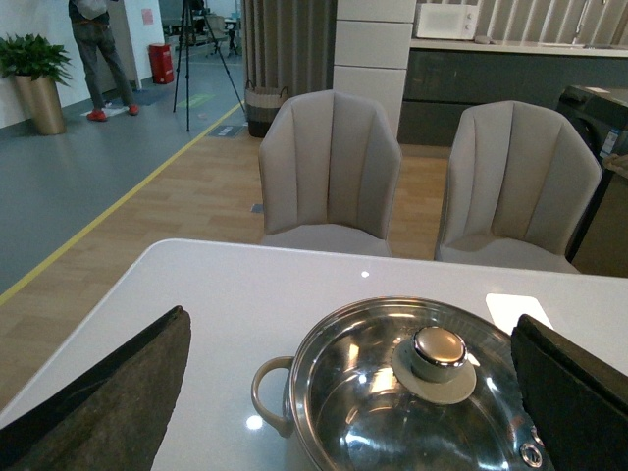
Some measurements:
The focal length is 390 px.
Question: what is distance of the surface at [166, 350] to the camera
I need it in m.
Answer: Around 0.086 m.

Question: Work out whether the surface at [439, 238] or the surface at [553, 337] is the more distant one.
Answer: The surface at [439, 238] is the more distant one.

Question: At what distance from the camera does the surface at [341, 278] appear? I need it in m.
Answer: It's roughly 0.732 m from the lens.

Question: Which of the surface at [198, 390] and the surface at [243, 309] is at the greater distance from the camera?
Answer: The surface at [243, 309], it's more distant.

